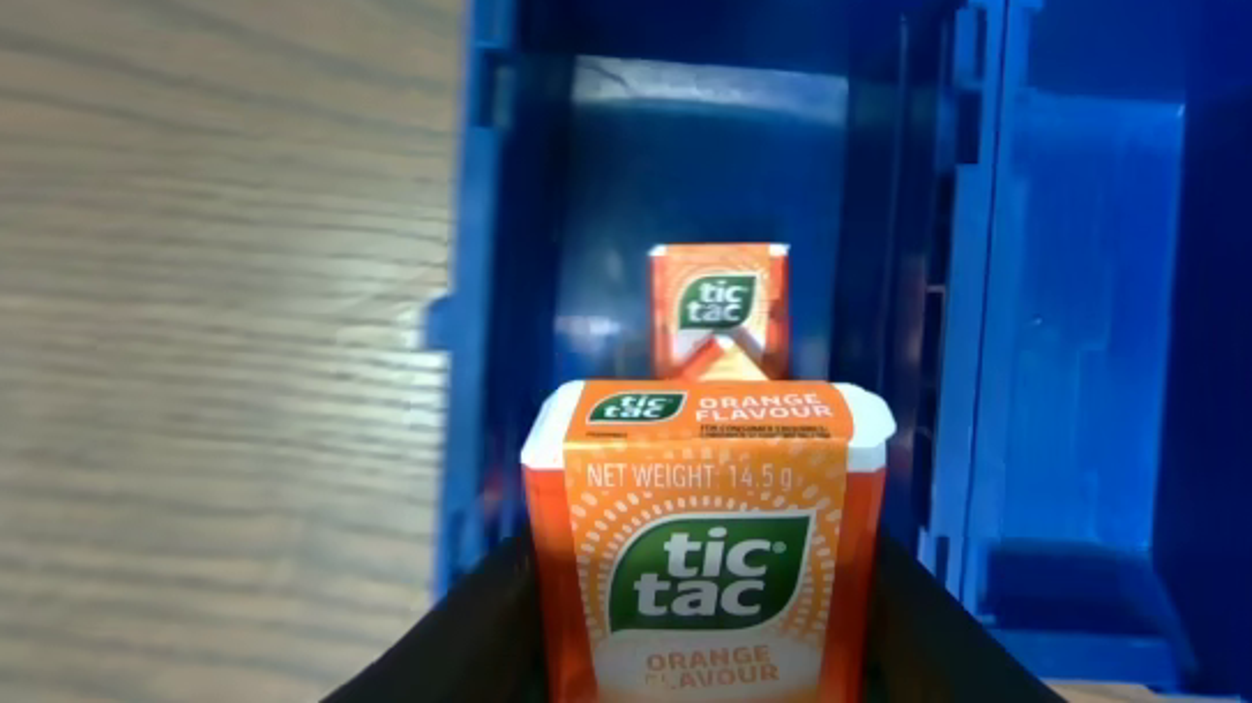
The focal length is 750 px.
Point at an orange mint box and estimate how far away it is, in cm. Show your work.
Location: (702, 482)
Opposite edges: (536, 541), (872, 541)
Span in pixels = 872 − 536 = 336 px
Physical span ≈ 3.6 cm
Distance = focal length × physical span / span in pixels = 750 × 3.6 / 336 = 8.0 cm
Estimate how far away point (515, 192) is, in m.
0.152
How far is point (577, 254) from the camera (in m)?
0.218
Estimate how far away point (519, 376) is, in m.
0.168
